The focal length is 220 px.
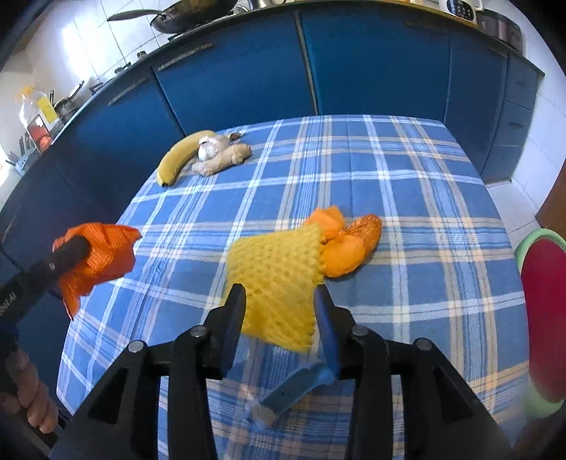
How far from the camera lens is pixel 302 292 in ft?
0.47

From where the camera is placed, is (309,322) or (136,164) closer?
(309,322)

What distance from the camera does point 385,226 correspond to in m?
0.18

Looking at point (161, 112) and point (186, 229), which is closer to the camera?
point (186, 229)

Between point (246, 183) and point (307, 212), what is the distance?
96 millimetres

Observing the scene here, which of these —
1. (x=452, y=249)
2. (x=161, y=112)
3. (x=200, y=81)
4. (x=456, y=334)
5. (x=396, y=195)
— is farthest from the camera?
(x=161, y=112)

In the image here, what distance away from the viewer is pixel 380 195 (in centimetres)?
20.3

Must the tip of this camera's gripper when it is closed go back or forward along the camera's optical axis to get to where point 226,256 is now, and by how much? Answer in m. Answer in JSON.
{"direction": "forward", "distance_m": 0.074}

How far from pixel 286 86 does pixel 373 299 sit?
0.53 m

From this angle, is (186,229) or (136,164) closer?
(186,229)

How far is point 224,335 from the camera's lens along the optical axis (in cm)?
7.6

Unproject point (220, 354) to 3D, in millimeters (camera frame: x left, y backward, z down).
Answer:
(22, -68, 43)

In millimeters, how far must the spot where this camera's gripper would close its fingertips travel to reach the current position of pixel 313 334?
42

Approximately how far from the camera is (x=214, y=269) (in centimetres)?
19.7

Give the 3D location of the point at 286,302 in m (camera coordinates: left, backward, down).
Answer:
(-0.003, -0.142, 0.046)

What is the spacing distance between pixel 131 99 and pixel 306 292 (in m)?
0.65

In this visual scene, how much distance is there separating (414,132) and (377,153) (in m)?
0.10

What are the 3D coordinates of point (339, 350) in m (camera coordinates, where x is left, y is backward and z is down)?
(-0.021, -0.070, 0.043)

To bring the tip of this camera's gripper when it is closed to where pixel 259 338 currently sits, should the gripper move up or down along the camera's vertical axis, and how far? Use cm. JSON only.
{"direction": "down", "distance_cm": 4.1}

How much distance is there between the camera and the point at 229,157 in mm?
285

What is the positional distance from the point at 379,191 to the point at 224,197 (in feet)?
0.59

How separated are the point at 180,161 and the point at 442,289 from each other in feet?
1.31

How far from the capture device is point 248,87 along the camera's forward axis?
1.495 feet

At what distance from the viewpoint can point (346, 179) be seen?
0.23 metres

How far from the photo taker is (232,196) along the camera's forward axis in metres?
0.26

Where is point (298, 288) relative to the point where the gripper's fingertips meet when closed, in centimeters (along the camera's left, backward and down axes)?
(-1.0, -1.5, 0.1)

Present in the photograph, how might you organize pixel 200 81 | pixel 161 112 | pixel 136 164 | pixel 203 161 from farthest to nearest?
pixel 136 164 → pixel 161 112 → pixel 200 81 → pixel 203 161
